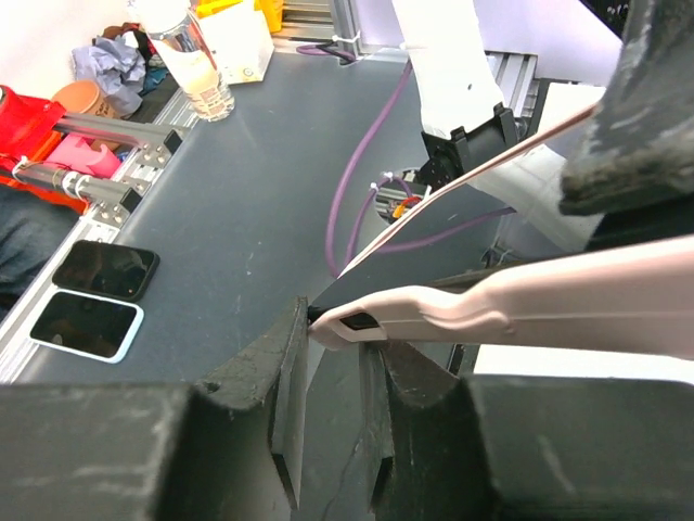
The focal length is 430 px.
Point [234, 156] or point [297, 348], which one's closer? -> Point [297, 348] sits closer.
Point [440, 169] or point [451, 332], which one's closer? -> Point [451, 332] sits closer.
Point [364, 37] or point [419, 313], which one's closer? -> Point [419, 313] sits closer.
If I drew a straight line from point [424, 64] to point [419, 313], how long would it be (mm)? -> Approximately 348 mm.
